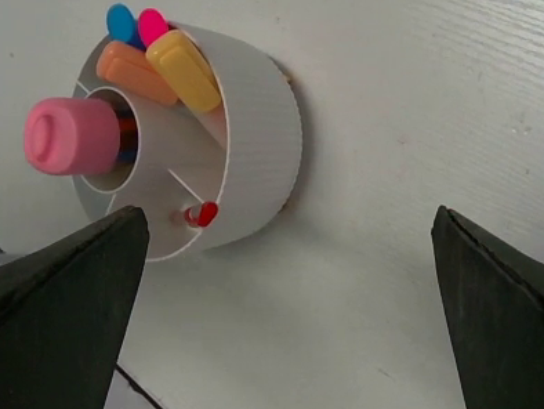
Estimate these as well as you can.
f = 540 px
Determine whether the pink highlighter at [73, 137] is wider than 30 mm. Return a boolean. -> true
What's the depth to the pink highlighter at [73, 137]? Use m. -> The camera is 0.276 m from the pink highlighter at [73, 137].
